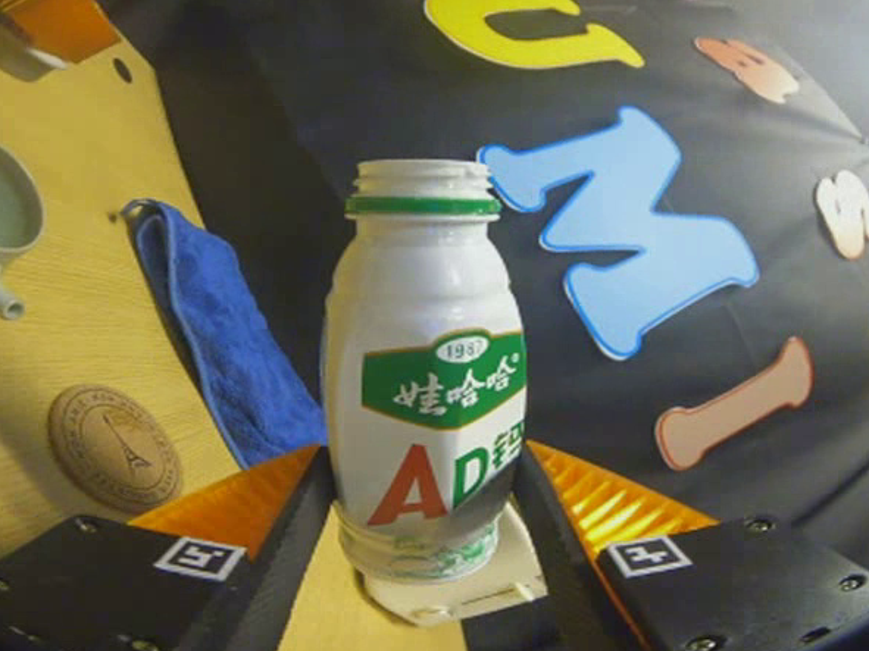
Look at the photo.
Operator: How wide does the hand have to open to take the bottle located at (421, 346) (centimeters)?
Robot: The bottle located at (421, 346): about 5.5 cm.
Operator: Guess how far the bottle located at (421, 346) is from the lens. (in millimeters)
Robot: It's 103 mm away.
